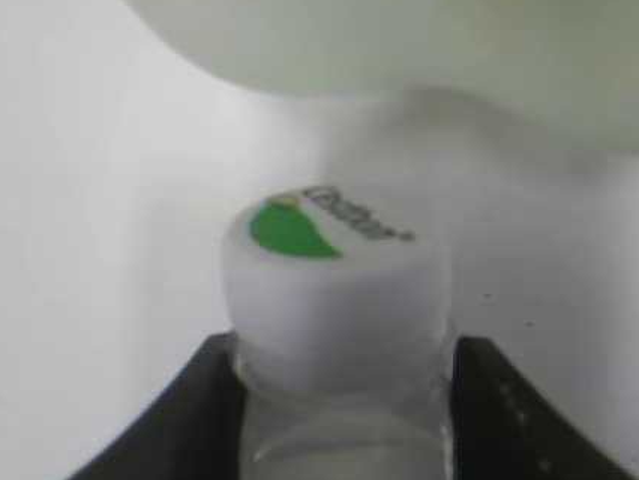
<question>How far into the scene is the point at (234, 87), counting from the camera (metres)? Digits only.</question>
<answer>0.162</answer>
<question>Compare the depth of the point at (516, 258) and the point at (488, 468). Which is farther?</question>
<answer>point at (516, 258)</answer>
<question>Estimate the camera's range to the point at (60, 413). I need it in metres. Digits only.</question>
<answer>0.184</answer>
